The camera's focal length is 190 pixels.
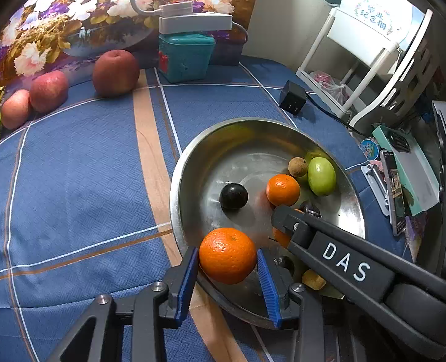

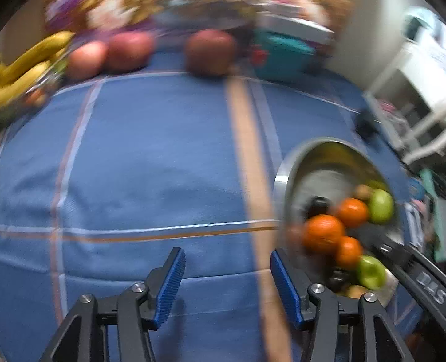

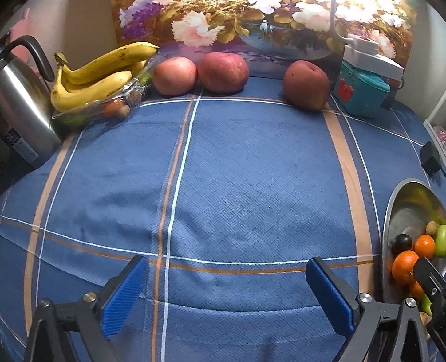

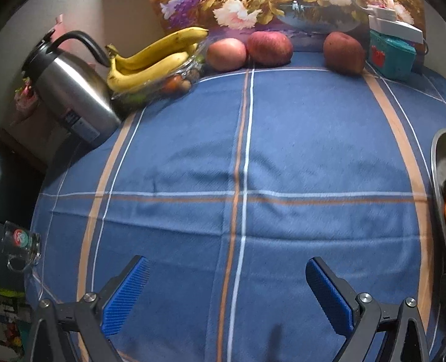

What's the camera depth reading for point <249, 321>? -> 0.134 meters
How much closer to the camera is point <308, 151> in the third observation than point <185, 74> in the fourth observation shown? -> 0.066 meters
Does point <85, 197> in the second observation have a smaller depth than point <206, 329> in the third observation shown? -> No
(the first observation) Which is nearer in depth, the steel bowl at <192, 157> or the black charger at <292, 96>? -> The steel bowl
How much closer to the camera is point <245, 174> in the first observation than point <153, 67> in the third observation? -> 0.041 meters
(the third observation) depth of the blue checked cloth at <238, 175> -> 0.203 meters
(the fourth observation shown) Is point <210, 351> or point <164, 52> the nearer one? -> Point <210, 351>
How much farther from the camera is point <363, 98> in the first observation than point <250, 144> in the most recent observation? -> 0.362 meters
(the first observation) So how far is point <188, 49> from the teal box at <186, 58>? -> 0.016 meters
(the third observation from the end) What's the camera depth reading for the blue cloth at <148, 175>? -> 0.182 meters
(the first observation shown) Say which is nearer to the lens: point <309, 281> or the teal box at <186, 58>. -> Point <309, 281>
